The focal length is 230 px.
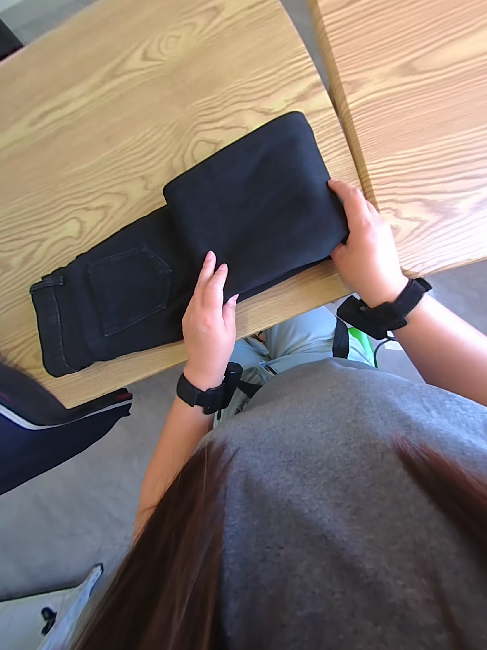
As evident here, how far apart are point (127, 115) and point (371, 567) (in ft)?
1.89

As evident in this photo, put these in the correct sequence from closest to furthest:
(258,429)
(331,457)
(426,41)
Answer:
(331,457) → (258,429) → (426,41)

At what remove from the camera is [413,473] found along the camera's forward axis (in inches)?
5.35

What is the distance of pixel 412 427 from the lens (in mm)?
160

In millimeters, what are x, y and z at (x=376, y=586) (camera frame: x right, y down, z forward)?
(64, 126, 108)

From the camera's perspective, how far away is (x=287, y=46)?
0.33 m

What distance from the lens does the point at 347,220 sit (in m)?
0.26

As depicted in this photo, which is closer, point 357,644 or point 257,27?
point 357,644

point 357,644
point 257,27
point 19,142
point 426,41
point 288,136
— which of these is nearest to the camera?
point 357,644

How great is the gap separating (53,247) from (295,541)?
48.7 centimetres

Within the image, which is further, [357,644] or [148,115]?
[148,115]

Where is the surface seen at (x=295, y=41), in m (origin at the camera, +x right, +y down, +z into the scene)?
(0.076, -0.414, 0.330)

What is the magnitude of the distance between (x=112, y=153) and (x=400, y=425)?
51.7cm

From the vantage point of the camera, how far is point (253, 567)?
136mm

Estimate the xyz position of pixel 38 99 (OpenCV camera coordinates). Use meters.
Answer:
(-0.351, -0.387, 0.387)

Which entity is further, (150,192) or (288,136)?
(150,192)

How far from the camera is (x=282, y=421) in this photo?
0.689 ft

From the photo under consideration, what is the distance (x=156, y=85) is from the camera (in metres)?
0.35

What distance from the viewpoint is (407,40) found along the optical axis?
30.5 centimetres

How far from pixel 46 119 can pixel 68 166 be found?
4.03 inches

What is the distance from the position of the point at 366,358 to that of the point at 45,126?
0.75 meters

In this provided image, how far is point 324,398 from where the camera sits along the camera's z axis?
0.21 m

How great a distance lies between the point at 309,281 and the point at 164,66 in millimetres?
401
